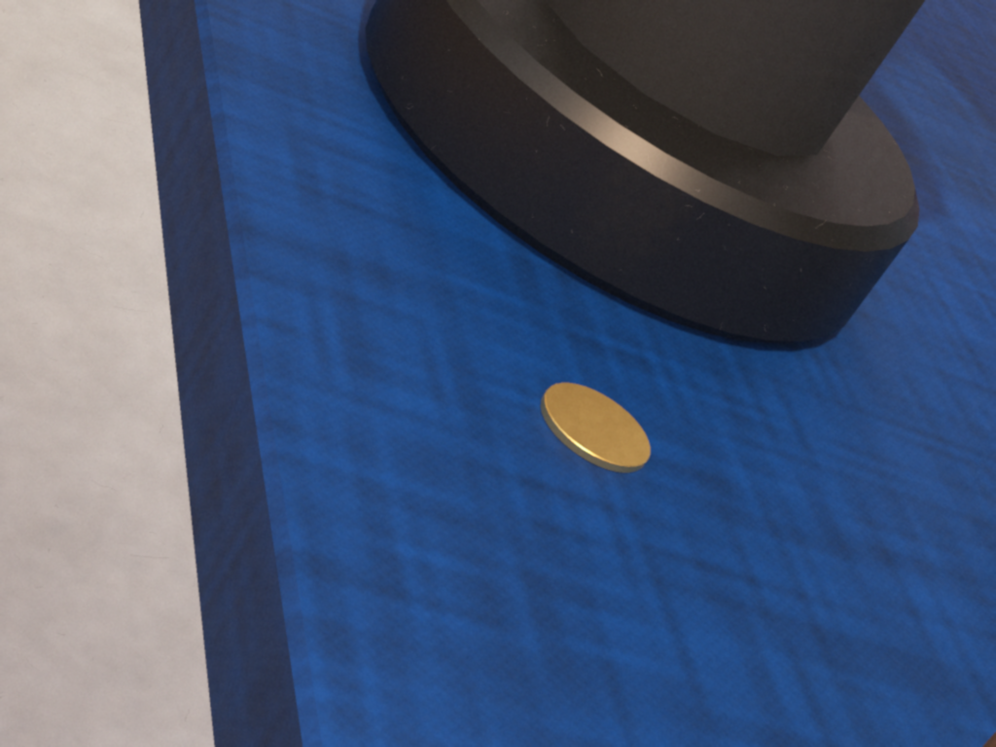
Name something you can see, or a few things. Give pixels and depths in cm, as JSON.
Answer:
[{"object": "coin", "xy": [595, 427], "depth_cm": 40.9}]

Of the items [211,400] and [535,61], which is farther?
[535,61]

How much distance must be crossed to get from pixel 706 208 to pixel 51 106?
1443 millimetres

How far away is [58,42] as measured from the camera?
1.91 m

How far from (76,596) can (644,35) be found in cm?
95.2

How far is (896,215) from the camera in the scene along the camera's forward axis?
489 millimetres

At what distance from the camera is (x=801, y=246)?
0.46 meters

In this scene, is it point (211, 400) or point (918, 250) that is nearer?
point (211, 400)

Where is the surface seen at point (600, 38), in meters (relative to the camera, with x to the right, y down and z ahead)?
(0.023, -0.075, 0.470)

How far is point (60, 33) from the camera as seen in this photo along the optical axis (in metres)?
1.93

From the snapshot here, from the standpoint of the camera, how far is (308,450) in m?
0.36

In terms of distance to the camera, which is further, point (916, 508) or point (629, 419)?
point (916, 508)

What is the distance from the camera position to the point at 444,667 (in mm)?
329

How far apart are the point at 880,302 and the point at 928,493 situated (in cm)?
8.6

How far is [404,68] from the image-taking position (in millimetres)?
472

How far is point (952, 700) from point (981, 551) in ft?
0.21

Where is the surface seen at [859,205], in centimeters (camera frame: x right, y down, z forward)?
(8.2, -3.8, 48.2)

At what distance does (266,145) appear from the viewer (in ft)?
1.43
